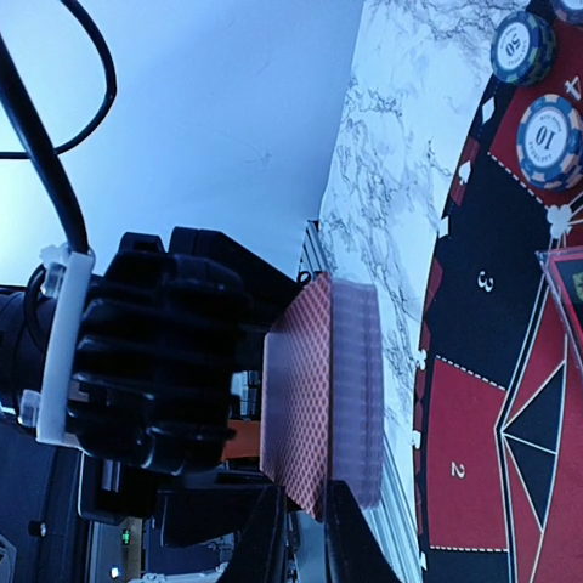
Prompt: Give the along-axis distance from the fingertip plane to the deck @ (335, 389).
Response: 2.0 centimeters

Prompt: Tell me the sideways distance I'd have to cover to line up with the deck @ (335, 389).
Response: 0.8 centimeters right

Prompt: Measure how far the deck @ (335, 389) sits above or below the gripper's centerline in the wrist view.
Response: 1.9 centimeters up

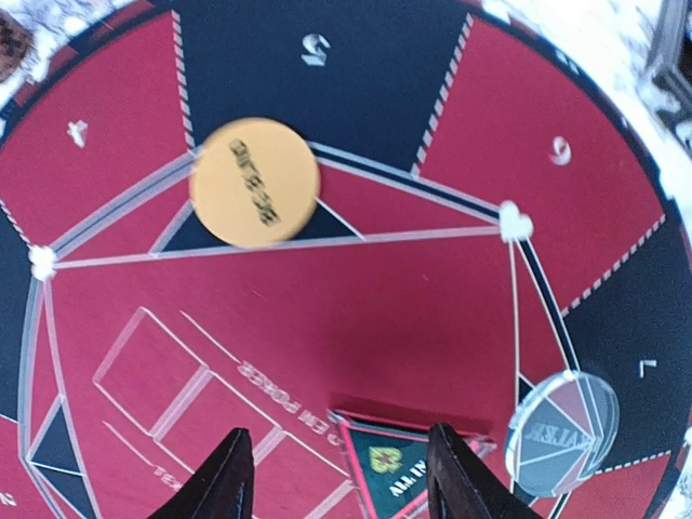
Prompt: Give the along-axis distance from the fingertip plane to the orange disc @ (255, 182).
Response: 7.2 centimeters

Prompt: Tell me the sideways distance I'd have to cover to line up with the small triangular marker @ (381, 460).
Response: 1.6 centimeters right

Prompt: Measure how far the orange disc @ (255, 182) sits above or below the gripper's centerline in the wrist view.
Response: 5.3 centimeters up

